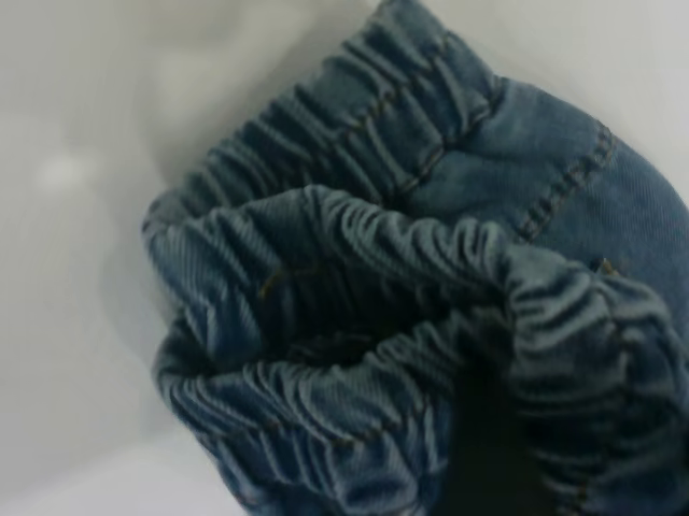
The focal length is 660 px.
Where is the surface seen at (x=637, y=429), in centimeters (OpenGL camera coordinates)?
(5.0, -2.9, -11.6)

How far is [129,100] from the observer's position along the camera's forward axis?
0.178m

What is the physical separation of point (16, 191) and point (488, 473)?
0.465 ft

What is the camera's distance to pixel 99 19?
17.2 cm

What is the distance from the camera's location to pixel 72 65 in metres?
0.172

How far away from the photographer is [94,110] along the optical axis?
17.5cm

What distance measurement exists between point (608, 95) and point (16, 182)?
0.195 meters

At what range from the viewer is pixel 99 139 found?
0.177 metres

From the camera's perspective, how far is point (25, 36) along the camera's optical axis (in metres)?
0.166

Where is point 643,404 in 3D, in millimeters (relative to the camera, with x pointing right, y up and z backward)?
(51, -24, -117)

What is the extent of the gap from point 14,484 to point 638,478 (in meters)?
0.164

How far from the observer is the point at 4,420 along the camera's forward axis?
18.4 cm

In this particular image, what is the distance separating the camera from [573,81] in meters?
0.231

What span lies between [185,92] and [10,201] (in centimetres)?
5.4

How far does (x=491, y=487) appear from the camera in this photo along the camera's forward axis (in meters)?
0.085

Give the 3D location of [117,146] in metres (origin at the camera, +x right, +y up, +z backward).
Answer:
(-0.063, 0.032, -0.179)
